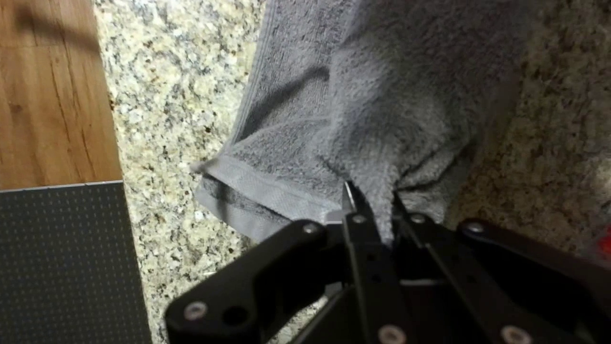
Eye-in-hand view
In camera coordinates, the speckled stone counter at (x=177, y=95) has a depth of 311 millimetres.
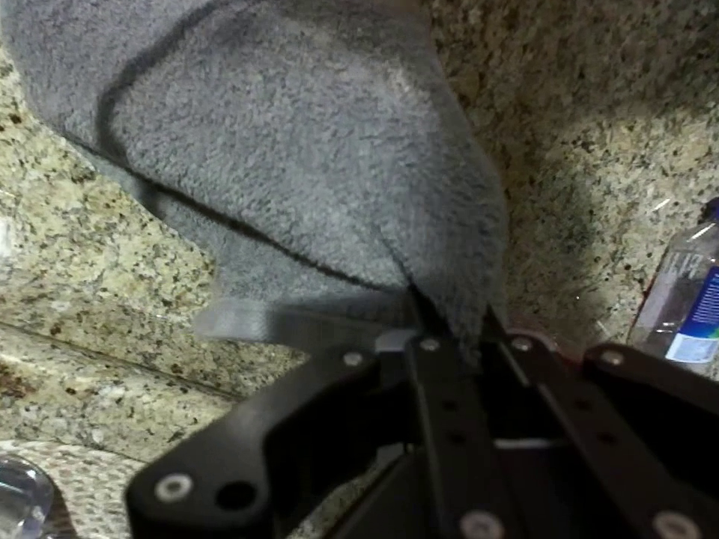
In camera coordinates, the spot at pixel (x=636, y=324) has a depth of 587 millimetres.
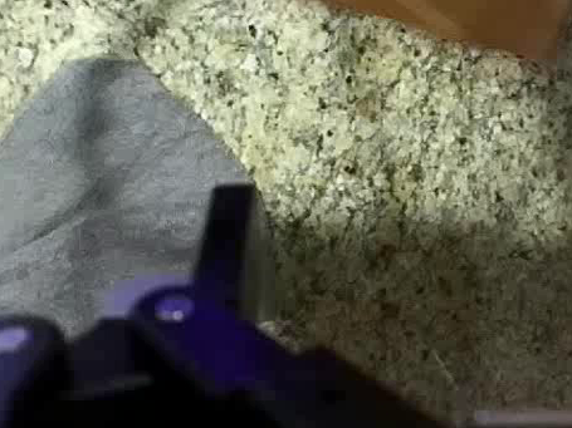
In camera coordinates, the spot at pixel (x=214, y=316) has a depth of 116 millimetres.
